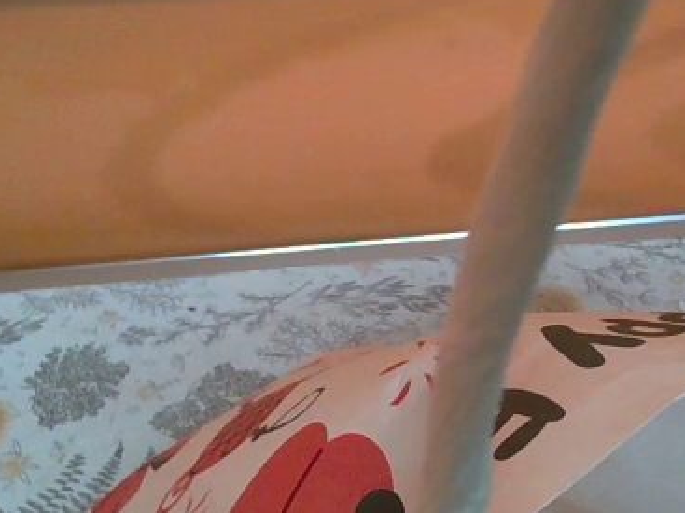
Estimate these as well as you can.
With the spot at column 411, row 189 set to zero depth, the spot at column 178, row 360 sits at -3.2 in.
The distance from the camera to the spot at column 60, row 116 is 19.2 in.
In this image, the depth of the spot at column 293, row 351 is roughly 18.1 in.
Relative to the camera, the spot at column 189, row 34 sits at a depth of 18.1 in.
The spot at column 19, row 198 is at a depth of 20.7 in.
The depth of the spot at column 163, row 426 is 16.7 in.
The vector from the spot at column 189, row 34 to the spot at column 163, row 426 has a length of 9.1 in.
